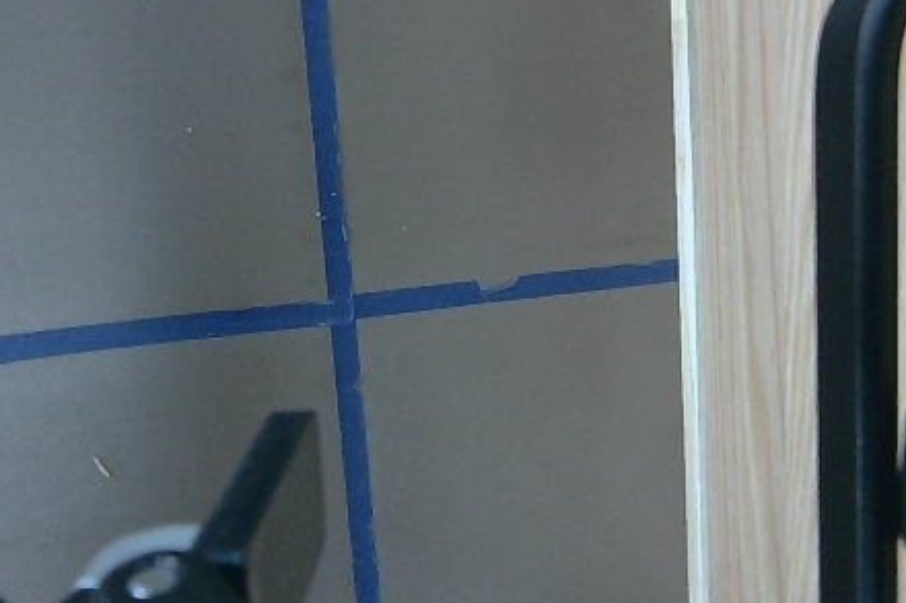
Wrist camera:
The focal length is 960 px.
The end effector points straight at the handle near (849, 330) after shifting 0.034 metres to the right and 0.024 metres up.
